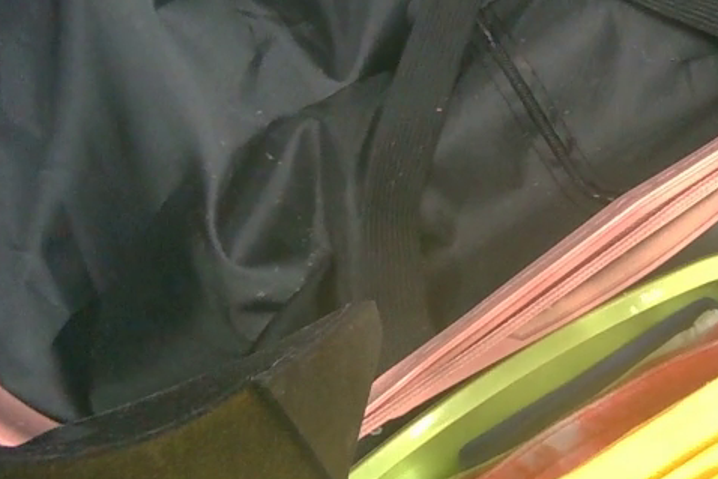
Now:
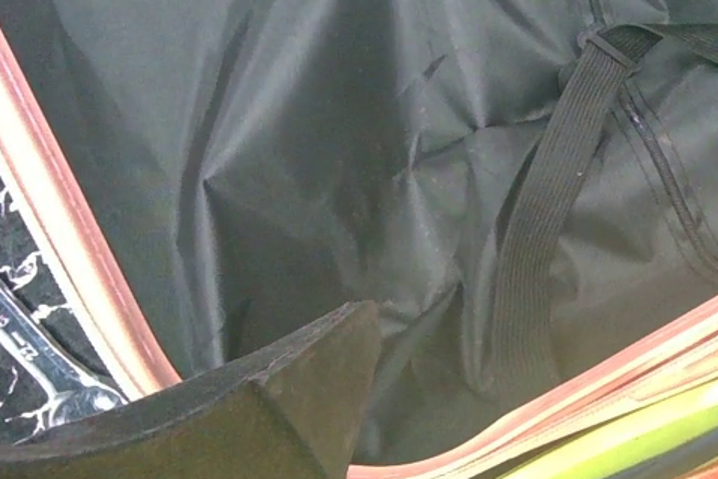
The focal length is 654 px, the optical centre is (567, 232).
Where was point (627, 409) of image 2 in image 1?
[510, 350]
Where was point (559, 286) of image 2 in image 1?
[431, 231]
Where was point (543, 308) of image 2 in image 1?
[415, 258]
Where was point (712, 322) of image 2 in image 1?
[583, 248]
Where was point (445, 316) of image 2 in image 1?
[318, 279]
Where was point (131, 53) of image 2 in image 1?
out of view
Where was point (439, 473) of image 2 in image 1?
hidden
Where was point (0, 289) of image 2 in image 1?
out of view
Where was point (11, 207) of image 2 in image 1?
out of view
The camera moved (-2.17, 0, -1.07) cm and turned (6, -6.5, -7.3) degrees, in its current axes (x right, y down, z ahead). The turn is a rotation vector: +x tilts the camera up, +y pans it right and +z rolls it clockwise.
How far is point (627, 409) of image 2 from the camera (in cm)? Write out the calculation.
Match in image 1: (510, 350)
Lens distortion: small
Without the rotation = (510, 350) rotated by (-6, 6.5, 7.3) degrees = (564, 418)
Parallax in x = 564 - 627 = -63 px
Pixels from centre = 564 - 567 = -3 px
Depth = (focal length × move right - pixels from centre × move ahead) / parallax = (654 × (-2.17) - (-3) × (-1.07)) / (-63) = (-1419.18 - 3.21) / (-63) = -1422.39 / (-63) = 22.6 cm
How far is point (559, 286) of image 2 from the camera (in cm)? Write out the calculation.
Match in image 1: (431, 231)
Lens distortion: small
Without the rotation = (431, 231) rotated by (-6, 6.5, 7.3) degrees = (503, 287)
Parallax in x = 503 - 559 = -56 px
Pixels from centre = 503 - 567 = -64 px
Depth = (focal length × move right - pixels from centre × move ahead) / parallax = (654 × (-2.17) - (-64) × (-1.07)) / (-56) = (-1419.18 - 68.48) / (-56) = -1487.66 / (-56) = 26.6 cm
